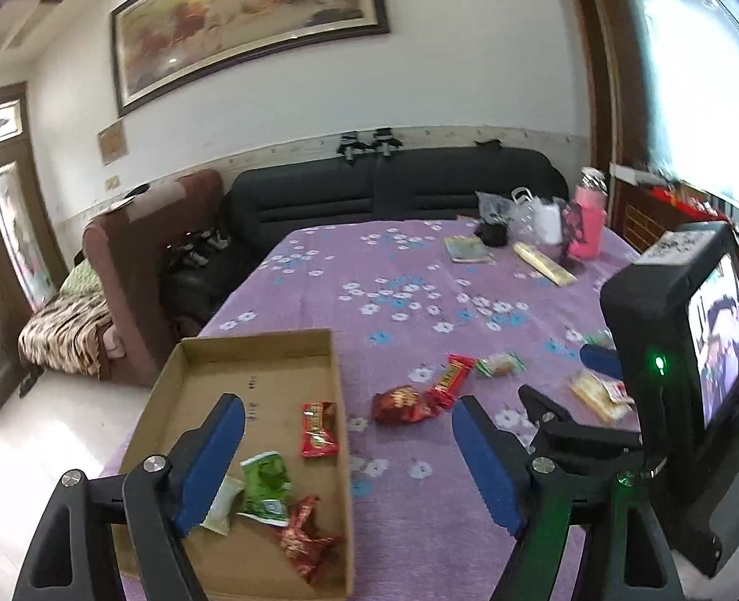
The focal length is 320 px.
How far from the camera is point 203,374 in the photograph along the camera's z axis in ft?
1.18

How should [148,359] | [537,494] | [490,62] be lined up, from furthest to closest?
[490,62] > [148,359] > [537,494]

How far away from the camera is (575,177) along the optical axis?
1.60 metres

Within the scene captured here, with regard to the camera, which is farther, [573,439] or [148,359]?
[148,359]

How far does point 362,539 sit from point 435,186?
1.54 m

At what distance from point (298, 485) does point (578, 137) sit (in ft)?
7.12

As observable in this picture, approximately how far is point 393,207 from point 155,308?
1.23m

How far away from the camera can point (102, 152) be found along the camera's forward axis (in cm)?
163.2

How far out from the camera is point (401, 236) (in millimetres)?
725

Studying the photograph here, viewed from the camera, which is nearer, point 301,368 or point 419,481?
point 419,481

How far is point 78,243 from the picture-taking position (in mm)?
2015

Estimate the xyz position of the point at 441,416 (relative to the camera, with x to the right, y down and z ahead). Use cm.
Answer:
(7.3, 11.5, 30.2)

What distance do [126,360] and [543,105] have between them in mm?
2659

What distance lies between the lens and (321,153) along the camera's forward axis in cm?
168.8

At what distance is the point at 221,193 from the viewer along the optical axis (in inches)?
68.86

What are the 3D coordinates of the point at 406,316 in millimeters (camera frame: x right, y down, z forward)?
(53, 23, 454)

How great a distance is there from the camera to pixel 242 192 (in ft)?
5.19

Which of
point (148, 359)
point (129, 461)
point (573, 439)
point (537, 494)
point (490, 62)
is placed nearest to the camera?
point (537, 494)

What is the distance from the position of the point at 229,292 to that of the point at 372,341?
3.648ft

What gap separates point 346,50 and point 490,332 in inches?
68.58

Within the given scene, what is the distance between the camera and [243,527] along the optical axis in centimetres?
19.8

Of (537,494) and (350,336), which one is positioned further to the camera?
(350,336)

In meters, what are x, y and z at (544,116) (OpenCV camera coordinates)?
(1.046, -1.082, 1.453)
